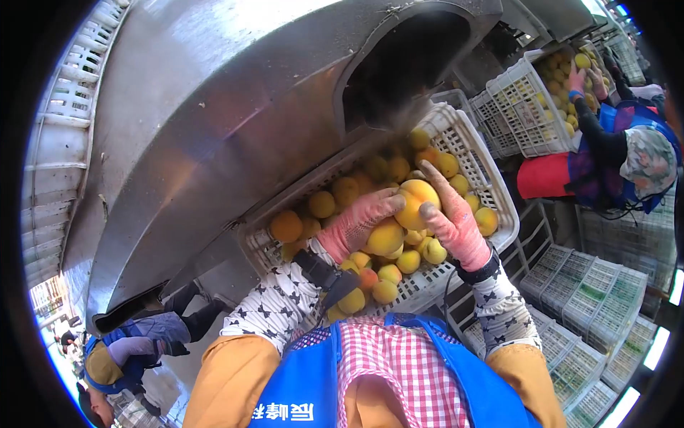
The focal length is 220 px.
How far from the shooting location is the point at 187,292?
48.54 inches

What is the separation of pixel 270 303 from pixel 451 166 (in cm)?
48.2

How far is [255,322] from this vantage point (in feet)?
0.885

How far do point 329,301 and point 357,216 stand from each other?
14.6 centimetres

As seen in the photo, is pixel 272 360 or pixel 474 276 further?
pixel 474 276

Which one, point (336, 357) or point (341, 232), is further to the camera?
point (341, 232)

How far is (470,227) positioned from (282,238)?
39.9cm

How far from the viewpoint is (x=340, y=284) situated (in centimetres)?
33.0

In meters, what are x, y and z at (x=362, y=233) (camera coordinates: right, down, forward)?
(0.029, 0.027, 0.309)

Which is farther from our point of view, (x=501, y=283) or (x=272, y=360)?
(x=501, y=283)

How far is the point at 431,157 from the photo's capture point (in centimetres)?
51.9

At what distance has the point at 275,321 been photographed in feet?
0.918

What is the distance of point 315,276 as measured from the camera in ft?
1.011

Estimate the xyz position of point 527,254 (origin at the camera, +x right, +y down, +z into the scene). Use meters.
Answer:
(1.501, 0.323, 1.293)

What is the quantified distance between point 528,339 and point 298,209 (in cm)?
54.2

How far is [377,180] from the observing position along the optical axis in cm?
53.8

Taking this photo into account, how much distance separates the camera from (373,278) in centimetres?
51.5

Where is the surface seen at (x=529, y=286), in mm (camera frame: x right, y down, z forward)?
(1462, 567, 1186)

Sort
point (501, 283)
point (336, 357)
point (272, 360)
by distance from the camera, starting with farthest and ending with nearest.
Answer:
point (501, 283)
point (272, 360)
point (336, 357)

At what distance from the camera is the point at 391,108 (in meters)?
0.307

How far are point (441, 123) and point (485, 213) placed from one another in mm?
239

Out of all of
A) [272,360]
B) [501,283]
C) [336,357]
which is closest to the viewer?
[336,357]

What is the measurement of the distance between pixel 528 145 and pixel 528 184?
0.520ft
